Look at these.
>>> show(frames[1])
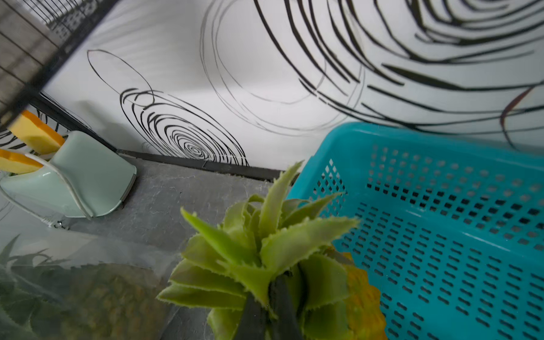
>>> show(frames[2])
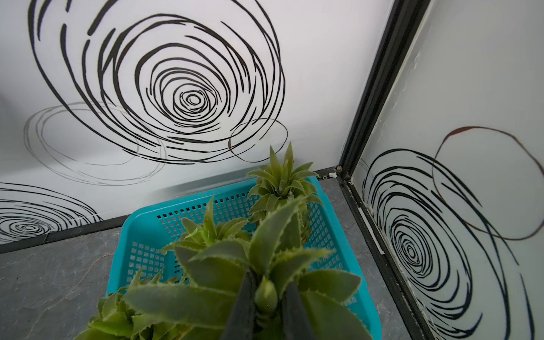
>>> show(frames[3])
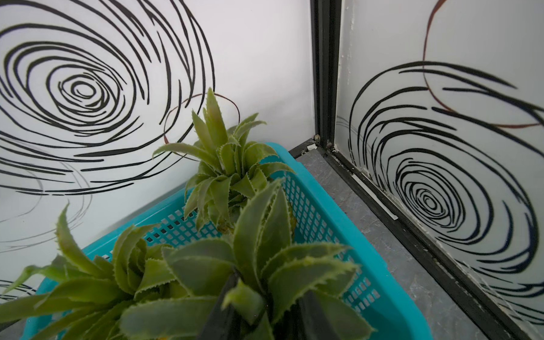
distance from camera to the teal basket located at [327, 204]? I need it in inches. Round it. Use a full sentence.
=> The camera is separated from the teal basket located at [327, 204] by 9 in.
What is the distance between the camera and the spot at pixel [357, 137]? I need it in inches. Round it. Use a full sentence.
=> The estimated depth of the spot at pixel [357, 137] from the camera is 15 in.
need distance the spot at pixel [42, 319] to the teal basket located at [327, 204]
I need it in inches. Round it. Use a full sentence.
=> The distance from the spot at pixel [42, 319] to the teal basket located at [327, 204] is 14 in.
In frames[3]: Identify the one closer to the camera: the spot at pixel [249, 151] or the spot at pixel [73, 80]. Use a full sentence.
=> Looking at the spot at pixel [249, 151] and the spot at pixel [73, 80], what sits nearer the lens is the spot at pixel [249, 151].
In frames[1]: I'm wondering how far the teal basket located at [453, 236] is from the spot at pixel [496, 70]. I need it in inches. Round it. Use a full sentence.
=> A straight line from the spot at pixel [496, 70] to the teal basket located at [453, 236] would be 7 in long.
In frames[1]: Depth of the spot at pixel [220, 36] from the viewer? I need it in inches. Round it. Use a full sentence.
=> In camera coordinates, the spot at pixel [220, 36] has a depth of 9 in.
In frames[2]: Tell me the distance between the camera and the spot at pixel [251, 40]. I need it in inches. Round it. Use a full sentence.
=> From the lens, the spot at pixel [251, 40] is about 11 in away.
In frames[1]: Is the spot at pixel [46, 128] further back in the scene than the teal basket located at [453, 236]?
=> Yes
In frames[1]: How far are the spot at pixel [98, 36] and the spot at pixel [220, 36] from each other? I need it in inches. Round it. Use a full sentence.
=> The spot at pixel [220, 36] lies at a distance from the spot at pixel [98, 36] of about 8 in.
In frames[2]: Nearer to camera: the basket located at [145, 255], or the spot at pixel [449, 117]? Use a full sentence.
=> Between the basket located at [145, 255] and the spot at pixel [449, 117], the one more in the foreground is the spot at pixel [449, 117].
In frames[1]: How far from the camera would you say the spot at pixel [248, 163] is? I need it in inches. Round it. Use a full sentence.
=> The z-distance from the camera to the spot at pixel [248, 163] is 18 in.
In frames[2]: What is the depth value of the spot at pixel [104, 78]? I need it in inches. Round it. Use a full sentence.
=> The spot at pixel [104, 78] is at a depth of 10 in.
